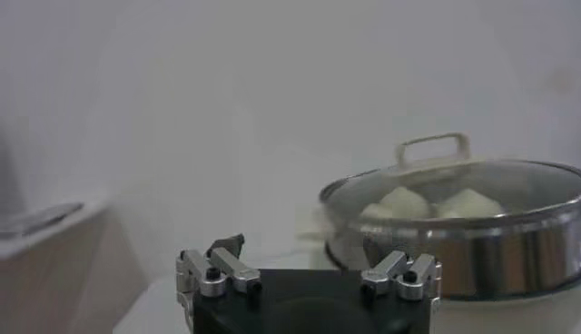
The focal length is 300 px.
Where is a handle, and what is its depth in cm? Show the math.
Position in the image: (463, 142)
Opposite edges: (396, 155), (468, 146)
Span in the image = √((468 - 396)² + (155 - 146)²) = 73 px
Physical span ≈ 18.1 cm
Distance = focal length × physical span / span in the image = 300 × 18.1 / 73 = 74.4 cm
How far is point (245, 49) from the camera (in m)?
0.687
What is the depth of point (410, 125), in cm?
72.1
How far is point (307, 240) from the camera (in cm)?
74.7
